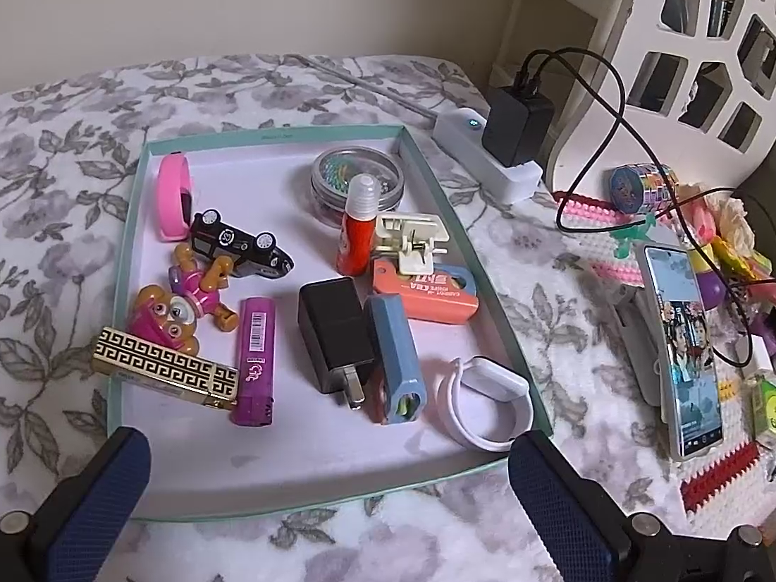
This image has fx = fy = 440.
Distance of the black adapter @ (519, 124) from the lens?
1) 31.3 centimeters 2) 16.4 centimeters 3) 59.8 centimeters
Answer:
1
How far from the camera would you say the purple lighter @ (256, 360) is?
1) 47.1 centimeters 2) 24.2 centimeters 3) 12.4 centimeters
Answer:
2
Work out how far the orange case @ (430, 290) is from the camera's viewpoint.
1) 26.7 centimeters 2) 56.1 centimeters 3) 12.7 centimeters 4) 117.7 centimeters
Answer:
1
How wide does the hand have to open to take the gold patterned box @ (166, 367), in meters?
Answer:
0.022 meters
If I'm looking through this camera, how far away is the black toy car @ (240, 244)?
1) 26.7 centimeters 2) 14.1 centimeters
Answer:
1
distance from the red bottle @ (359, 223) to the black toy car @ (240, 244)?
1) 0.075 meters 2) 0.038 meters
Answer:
1
